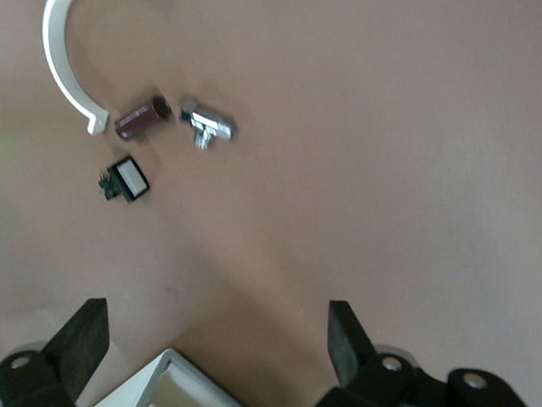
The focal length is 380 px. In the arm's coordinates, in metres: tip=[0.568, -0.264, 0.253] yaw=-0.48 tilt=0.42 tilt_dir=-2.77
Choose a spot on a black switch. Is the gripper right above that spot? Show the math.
Black switch: at (124, 178)
Spot straight below the gripper: (299, 146)
Gap right in the picture ≈ -0.200 m
Gap up in the picture ≈ -0.048 m
Picture right, in the arm's axes = (cos(yaw), sin(yaw)) = (cos(-0.48), sin(-0.48)) = (0.887, -0.462)
Picture up, in the arm's axes = (-sin(yaw), cos(yaw)) = (0.462, 0.887)
Move = gap right × picture right + gap up × picture up = -0.200 × (0.887, -0.462) + (-0.048) × (0.462, 0.887) = (-0.200, 0.050) m
Goal = tip + move = (0.568, -0.264) + (-0.200, 0.050) = (0.368, -0.214) m
Distance to move = √((-0.200)² + 0.050²) = 0.206 m
Lined up (within 0.02 m)? 0.206 ≥ 0.02, so no
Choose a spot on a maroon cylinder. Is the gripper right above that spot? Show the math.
Maroon cylinder: at (143, 118)
Spot straight below the gripper: (299, 146)
Gap right in the picture ≈ -0.166 m
Gap up in the picture ≈ 0.026 m
Picture right, in the arm's axes = (cos(yaw), sin(yaw)) = (cos(-0.48), sin(-0.48)) = (0.887, -0.462)
Picture up, in the arm's axes = (-sin(yaw), cos(yaw)) = (0.462, 0.887)
Move = gap right × picture right + gap up × picture up = -0.166 × (0.887, -0.462) + 0.026 × (0.462, 0.887) = (-0.135, 0.100) m
Goal = tip + move = (0.568, -0.264) + (-0.135, 0.100) = (0.433, -0.164) m
Distance to move = √((-0.135)² + 0.100²) = 0.168 m
Lined up (within 0.02 m)? 0.168 ≥ 0.02, so no
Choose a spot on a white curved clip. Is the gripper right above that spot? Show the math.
White curved clip: at (54, 32)
Spot straight below the gripper: (299, 146)
Gap right in the picture ≈ -0.271 m
Gap up in the picture ≈ 0.115 m
Picture right, in the arm's axes = (cos(yaw), sin(yaw)) = (cos(-0.48), sin(-0.48)) = (0.887, -0.462)
Picture up, in the arm's axes = (-sin(yaw), cos(yaw)) = (0.462, 0.887)
Move = gap right × picture right + gap up × picture up = -0.271 × (0.887, -0.462) + 0.115 × (0.462, 0.887) = (-0.187, 0.227) m
Goal = tip + move = (0.568, -0.264) + (-0.187, 0.227) = (0.381, -0.037) m
Distance to move = √((-0.187)² + 0.227²) = 0.294 m
Lined up (within 0.02 m)? 0.294 ≥ 0.02, so no
